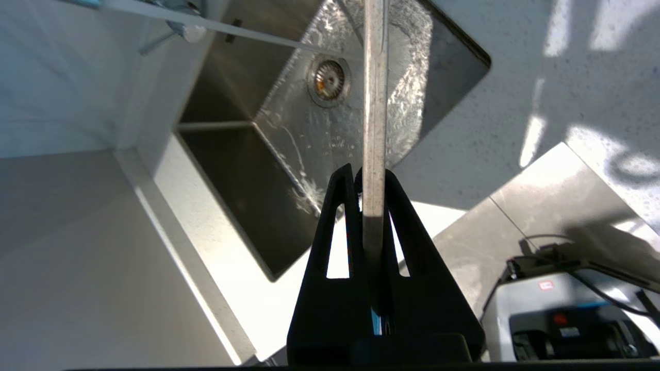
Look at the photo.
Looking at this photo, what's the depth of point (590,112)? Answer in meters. It's 0.292 meters away.
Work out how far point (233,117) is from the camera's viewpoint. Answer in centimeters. 81.7 centimeters from the camera.
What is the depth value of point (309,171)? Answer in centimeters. Somewhere near 83.6 centimeters.
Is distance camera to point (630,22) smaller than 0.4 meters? Yes.
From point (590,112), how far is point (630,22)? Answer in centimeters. roughly 7.5 centimeters
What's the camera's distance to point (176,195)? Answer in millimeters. Somewhere near 811 millimeters.
